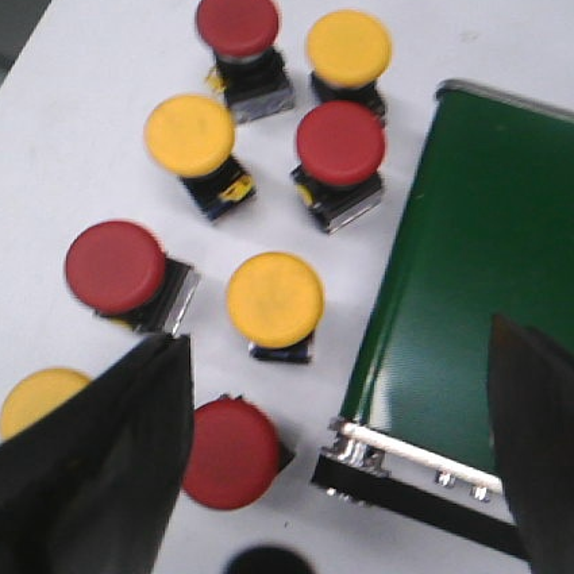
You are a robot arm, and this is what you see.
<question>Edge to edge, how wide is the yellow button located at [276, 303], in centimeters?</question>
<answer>Probably around 3.7 centimeters.</answer>
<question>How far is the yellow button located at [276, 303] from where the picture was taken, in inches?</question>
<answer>The depth is 10.0 inches.</answer>
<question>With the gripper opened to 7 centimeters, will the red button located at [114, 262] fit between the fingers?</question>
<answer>yes</answer>
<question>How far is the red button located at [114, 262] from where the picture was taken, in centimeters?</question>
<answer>Approximately 25.9 centimeters.</answer>
